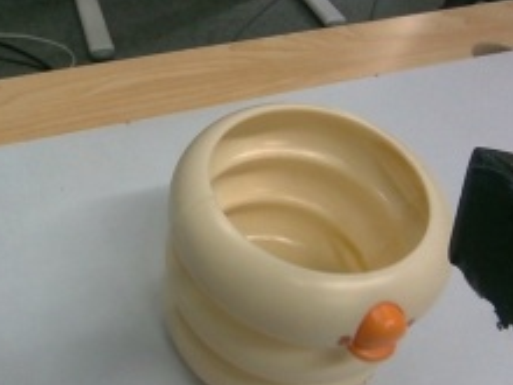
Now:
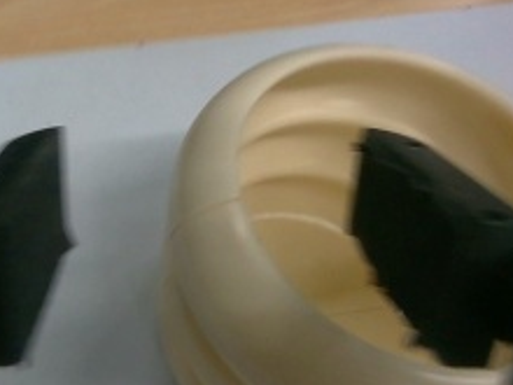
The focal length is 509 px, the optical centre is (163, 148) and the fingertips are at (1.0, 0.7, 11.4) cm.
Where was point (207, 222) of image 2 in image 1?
[194, 213]
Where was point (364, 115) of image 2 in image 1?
[292, 150]
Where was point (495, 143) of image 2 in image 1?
[382, 163]
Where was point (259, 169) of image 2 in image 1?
[229, 198]
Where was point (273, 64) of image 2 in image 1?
[227, 118]
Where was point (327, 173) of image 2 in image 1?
[275, 198]
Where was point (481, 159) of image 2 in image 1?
[376, 175]
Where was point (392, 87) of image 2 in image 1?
[308, 130]
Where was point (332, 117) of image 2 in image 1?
[271, 154]
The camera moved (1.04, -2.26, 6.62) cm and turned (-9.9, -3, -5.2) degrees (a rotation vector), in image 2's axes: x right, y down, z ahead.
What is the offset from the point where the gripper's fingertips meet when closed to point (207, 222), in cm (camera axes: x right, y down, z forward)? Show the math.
Match in image 1: (194, 213)
Lens distortion: small
Without the rotation = (194, 213) rotated by (9.9, 3, 5.2) degrees = (219, 129)
Shift in y = 129 − 222 = -93 px
Pixels from centre = 129 − 148 = -19 px
Depth = (focal length × move down − pixels from centre × move ahead) ÷ shift = (509 × (-2.26) − (-19) × 6.62) ÷ (-93) = (-1150.34 − (-125.78)) ÷ (-93) = -1024.56 ÷ (-93) = 11.0 cm
Right of the camera = (x − centre x) × depth ÷ focal length = (207 − 163) × 11.0 ÷ 509 = 1.0 cm
Down from the camera = (y − centre y) × depth ÷ focal length = (222 − 148) × 11.0 ÷ 509 = 1.6 cm
From the fingertips = (right, down, depth) − fingertips = (1.0, 1.6, 11.0) − (1.0, 0.7, 11.4) = (0.0, 0.9, -0.4) cm
Would closing now pinch that exact spot? yes
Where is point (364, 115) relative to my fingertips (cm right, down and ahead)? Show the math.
Match in image 1: (292, 150)
Lens distortion: small
Without the rotation = (292, 150) rotated by (9.9, 3, 5.2) degrees = (326, 74)
Shift in y = 74 − 115 = -41 px
Pixels from centre = 74 − 148 = -74 px
Depth = (focal length × move down − pixels from centre × move ahead) ÷ shift = (509 × (-2.26) − (-74) × 6.62) ÷ (-41) = (-1150.34 − (-489.88)) ÷ (-41) = -660.46 ÷ (-41) = 16.1 cm
Right of the camera = (x − centre x) × depth ÷ focal length = (364 − 163) × 16.1 ÷ 509 = 6.4 cm
Down from the camera = (y − centre y) × depth ÷ focal length = (115 − 148) × 16.1 ÷ 509 = -1.0 cm
From the fingertips = (right, down, depth) − fingertips = (6.4, -1.0, 16.1) − (1.0, 0.7, 11.4) = (5.4, -1.7, 4.7) cm
Would closing now pinch that exact spot? no
